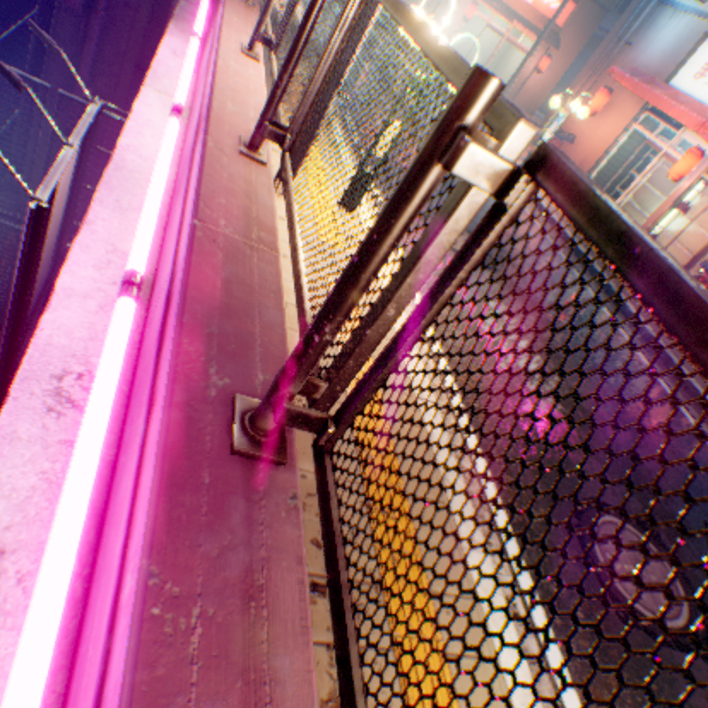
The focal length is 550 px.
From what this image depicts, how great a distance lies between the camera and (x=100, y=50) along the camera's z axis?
11104mm

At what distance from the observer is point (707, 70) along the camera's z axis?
55.7 feet

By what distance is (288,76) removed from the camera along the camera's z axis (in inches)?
136

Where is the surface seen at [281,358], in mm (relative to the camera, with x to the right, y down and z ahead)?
(-315, 21, 2316)

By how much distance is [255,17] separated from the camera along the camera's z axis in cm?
713

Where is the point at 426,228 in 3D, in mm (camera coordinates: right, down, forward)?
(212, -372, 1655)

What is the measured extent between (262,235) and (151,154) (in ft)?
7.72

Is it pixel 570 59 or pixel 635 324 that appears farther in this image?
pixel 570 59

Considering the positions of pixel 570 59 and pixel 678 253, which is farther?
pixel 570 59

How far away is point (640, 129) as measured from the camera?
60.6 feet

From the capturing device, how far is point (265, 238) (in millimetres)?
3011

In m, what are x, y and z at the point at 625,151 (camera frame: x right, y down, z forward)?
(9.27, -6.94, 19.43)

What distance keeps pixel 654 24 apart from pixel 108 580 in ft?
77.5

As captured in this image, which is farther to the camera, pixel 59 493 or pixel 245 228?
pixel 245 228

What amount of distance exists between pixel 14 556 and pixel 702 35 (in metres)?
21.9

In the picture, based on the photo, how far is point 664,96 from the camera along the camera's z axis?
16902 mm

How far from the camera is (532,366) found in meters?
6.91

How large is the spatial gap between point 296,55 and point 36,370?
93.4 inches

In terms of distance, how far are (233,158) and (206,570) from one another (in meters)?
2.83

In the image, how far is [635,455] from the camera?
0.89 meters

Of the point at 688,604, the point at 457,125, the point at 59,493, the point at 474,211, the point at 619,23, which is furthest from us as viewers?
the point at 619,23

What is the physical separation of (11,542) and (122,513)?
0.45 meters

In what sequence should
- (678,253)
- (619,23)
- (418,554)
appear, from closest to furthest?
1. (418,554)
2. (678,253)
3. (619,23)
